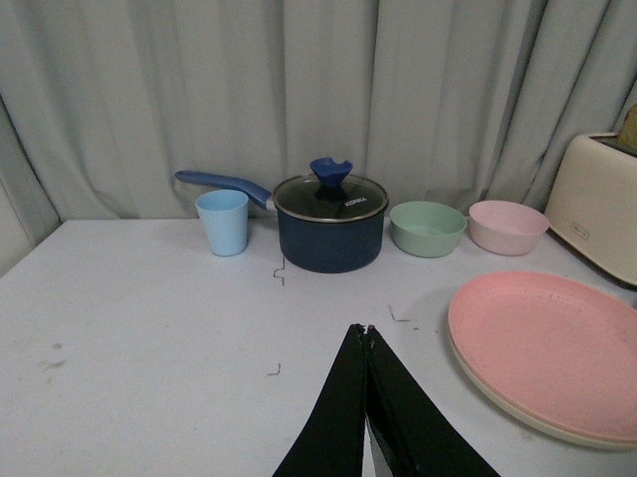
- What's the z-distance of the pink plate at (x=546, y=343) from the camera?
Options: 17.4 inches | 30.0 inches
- 17.4 inches
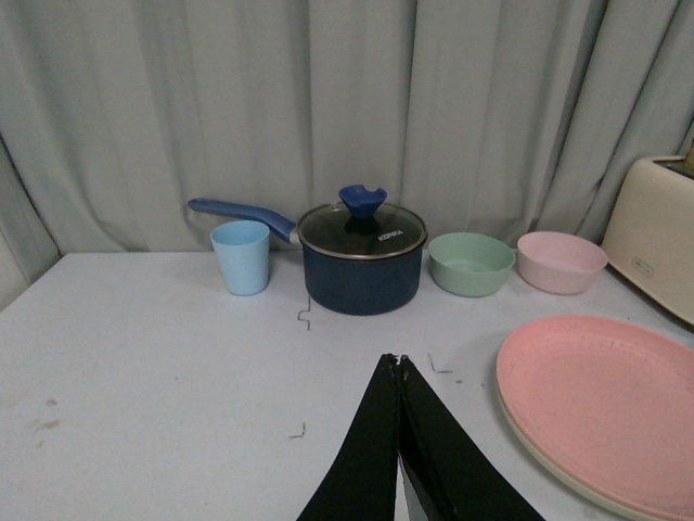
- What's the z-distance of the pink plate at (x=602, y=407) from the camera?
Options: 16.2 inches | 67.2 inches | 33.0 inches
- 16.2 inches
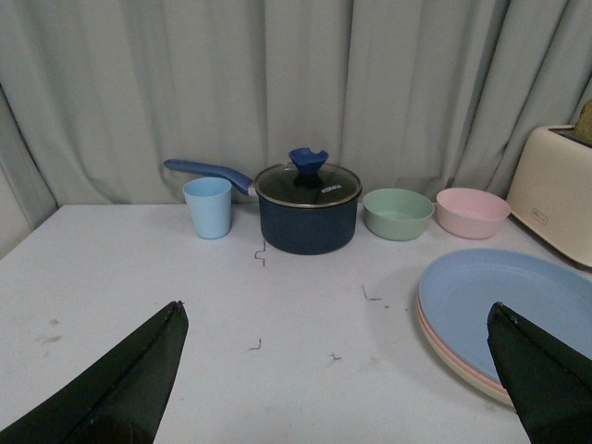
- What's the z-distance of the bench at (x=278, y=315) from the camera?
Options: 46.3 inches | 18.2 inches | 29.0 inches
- 18.2 inches
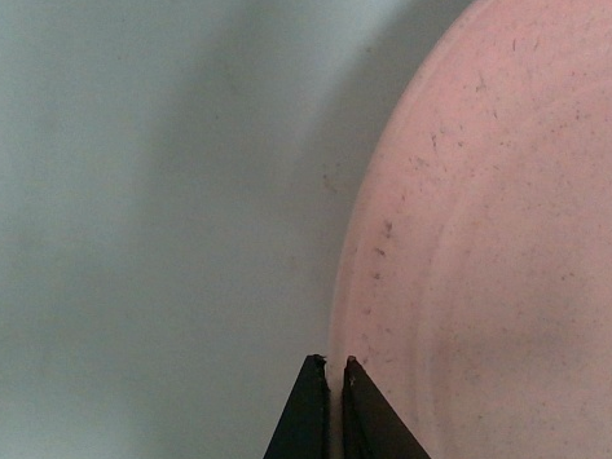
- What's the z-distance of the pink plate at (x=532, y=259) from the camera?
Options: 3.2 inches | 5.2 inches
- 5.2 inches
